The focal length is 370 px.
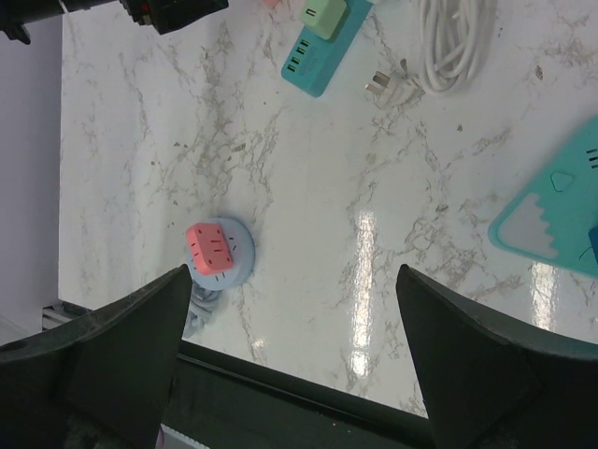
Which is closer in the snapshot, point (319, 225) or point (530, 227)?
point (530, 227)

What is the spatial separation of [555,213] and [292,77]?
30.6 centimetres

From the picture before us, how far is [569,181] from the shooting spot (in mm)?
294

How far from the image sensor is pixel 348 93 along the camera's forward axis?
0.431m

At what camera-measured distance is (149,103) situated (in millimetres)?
607

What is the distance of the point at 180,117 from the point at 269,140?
0.176 meters

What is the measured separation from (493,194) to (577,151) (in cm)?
7.8

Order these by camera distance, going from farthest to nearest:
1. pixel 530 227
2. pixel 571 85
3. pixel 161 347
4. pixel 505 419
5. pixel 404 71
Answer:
pixel 404 71 → pixel 571 85 → pixel 530 227 → pixel 161 347 → pixel 505 419

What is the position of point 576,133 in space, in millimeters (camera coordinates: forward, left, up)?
(297, -229, 75)

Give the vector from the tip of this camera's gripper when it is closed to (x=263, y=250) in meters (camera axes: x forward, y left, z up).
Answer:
(0.348, 0.043, -0.013)

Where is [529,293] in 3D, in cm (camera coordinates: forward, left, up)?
(34.5, -22.1, -6.5)

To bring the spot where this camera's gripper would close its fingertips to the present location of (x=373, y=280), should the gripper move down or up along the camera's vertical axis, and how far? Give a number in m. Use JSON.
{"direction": "down", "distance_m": 0.042}

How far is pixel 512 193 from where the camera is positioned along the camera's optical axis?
350 millimetres

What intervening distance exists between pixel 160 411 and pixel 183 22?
14.99 inches

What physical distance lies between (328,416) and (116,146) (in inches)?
22.21

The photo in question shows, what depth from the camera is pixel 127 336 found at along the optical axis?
0.096m

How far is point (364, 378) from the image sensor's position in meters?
0.429

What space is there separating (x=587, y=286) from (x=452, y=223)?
12.6 centimetres

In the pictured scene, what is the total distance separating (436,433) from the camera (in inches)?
4.32

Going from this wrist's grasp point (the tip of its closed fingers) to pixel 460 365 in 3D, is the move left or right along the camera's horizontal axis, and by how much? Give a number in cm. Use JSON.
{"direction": "right", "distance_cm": 4.3}

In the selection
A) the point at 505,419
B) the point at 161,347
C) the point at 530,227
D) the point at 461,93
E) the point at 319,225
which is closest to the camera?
the point at 505,419

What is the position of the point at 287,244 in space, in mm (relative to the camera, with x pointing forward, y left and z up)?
(478, 13, -25)

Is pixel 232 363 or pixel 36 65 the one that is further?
pixel 36 65

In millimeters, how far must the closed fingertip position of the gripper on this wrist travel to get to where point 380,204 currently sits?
287

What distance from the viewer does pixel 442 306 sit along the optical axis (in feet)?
0.337

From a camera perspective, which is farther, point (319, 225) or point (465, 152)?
point (319, 225)

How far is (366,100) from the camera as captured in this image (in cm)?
42.0
